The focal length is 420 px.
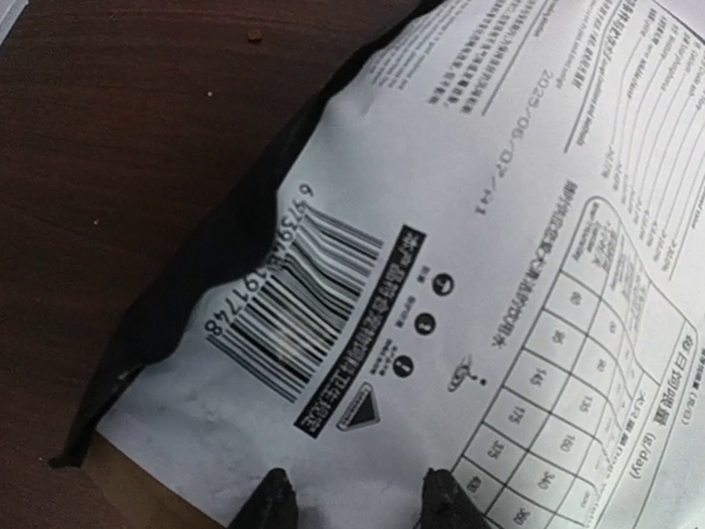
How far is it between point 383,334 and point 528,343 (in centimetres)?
3.5

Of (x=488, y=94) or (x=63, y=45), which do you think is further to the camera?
(x=63, y=45)

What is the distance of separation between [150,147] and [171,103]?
0.027 m

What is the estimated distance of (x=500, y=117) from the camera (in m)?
0.109

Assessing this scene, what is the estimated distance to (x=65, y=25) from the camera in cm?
18.6

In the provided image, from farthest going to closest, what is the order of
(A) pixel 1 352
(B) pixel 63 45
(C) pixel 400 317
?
(B) pixel 63 45 > (A) pixel 1 352 > (C) pixel 400 317

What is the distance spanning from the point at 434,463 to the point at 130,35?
9.89 inches

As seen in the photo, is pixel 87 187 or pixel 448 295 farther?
pixel 87 187

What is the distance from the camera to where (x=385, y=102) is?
11.7cm

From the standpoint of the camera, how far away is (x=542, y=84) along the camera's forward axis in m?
0.111

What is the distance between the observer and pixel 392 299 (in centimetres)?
9.9

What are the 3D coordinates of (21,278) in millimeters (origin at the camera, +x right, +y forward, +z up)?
(-154, 156, -6)

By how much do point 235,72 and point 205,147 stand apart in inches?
1.91

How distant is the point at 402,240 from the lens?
0.103 meters

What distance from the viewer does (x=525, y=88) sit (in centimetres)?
11.1

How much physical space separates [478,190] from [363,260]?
0.114 feet

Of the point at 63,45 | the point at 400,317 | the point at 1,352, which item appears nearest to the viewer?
the point at 400,317

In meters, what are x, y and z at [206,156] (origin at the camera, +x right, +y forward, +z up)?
(-0.070, 0.190, 0.052)

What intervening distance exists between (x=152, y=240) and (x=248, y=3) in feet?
0.507

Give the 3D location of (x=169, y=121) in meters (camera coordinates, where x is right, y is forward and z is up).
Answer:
(-0.091, 0.189, 0.071)

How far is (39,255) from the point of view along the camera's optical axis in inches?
6.32

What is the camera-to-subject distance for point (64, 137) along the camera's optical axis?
0.572 ft

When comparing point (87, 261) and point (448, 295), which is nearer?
point (448, 295)
